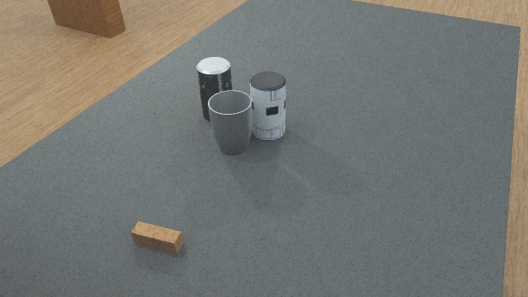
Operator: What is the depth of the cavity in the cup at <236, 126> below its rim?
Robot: 4.0 inches.
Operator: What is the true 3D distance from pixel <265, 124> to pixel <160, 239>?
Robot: 11.6 inches.
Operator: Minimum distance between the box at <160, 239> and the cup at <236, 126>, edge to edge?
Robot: 7.8 inches.
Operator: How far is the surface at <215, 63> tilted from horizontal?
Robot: 0°.
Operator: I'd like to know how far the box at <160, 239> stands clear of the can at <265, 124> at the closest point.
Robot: 10.5 inches.
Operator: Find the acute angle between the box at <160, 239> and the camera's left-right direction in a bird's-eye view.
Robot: 17°.
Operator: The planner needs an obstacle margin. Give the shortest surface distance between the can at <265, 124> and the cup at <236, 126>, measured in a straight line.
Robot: 0.4 inches.
